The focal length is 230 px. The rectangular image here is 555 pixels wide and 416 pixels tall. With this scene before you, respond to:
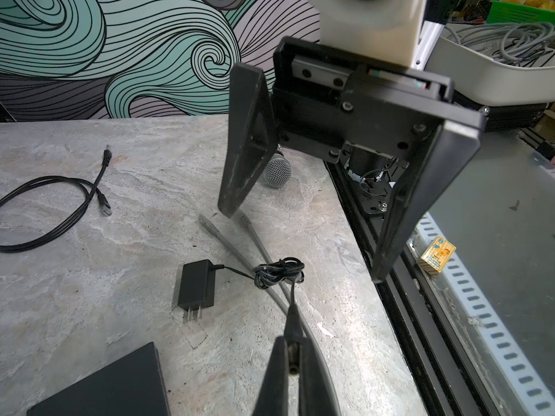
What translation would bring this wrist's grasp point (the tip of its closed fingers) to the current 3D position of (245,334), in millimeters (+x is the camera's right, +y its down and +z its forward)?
(-41, 86, 182)

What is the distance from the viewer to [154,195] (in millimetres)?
411

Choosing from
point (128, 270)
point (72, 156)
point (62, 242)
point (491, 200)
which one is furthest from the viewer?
point (72, 156)

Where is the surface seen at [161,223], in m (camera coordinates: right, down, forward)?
(-0.179, 0.023, 0.375)

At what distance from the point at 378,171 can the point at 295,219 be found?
16.9 centimetres

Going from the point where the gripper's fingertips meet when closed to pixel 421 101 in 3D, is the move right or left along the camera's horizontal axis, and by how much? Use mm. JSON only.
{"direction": "right", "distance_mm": 68}

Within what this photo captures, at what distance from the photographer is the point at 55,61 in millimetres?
536

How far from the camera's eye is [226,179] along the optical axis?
13.8 centimetres

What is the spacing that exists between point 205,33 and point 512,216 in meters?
0.703

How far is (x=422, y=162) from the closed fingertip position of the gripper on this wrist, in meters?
0.100

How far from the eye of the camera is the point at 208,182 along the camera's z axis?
433 mm

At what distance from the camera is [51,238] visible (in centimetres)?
34.9

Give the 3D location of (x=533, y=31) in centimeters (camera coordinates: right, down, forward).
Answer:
(61.7, -39.7, 53.9)

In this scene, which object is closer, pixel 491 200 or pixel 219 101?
pixel 491 200

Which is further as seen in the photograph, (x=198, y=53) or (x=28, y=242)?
(x=198, y=53)

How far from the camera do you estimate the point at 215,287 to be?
1.015ft

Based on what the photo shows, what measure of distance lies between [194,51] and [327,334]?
1.989ft

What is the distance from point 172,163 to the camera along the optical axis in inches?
18.29

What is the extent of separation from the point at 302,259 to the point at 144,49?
1.818 feet

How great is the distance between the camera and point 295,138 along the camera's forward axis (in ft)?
0.573

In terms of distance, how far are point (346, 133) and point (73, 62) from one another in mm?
671

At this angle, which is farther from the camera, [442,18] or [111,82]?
[111,82]

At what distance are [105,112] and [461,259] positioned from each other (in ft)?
2.689

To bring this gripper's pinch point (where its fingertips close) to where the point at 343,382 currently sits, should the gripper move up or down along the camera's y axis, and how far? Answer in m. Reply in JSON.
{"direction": "down", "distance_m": 0.123}

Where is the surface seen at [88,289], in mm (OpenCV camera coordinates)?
(-238, 98, 307)

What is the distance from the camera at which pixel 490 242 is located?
1.172 ft

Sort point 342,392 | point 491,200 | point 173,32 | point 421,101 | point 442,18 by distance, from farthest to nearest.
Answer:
point 173,32 > point 491,200 > point 342,392 > point 442,18 > point 421,101
